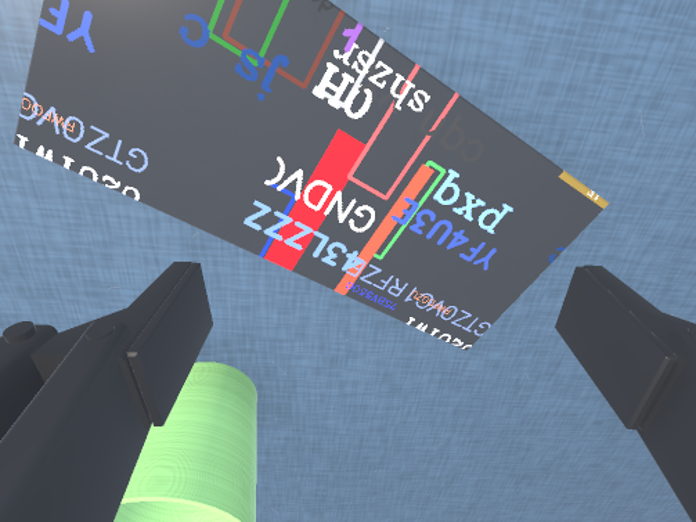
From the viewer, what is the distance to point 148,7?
0.405ft

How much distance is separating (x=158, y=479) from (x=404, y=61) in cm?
20.0

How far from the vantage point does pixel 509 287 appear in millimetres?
194

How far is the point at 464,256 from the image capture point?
183mm

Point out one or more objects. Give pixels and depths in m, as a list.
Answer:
- box (284, 125): 0.146 m
- cup (193, 472): 0.173 m

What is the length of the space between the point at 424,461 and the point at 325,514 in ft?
0.35

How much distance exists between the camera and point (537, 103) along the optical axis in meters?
0.17

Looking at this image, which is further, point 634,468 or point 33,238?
point 634,468

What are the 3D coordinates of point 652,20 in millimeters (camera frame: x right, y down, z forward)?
(130, -103, 153)

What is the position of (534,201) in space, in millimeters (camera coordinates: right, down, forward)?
(86, -28, 169)

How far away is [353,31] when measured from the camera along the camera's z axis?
5.12 inches

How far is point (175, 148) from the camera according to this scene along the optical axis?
148 mm

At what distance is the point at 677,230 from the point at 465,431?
0.638 ft

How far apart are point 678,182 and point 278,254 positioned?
0.21 meters

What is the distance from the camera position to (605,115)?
0.567 ft

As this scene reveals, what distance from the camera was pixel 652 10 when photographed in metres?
0.15
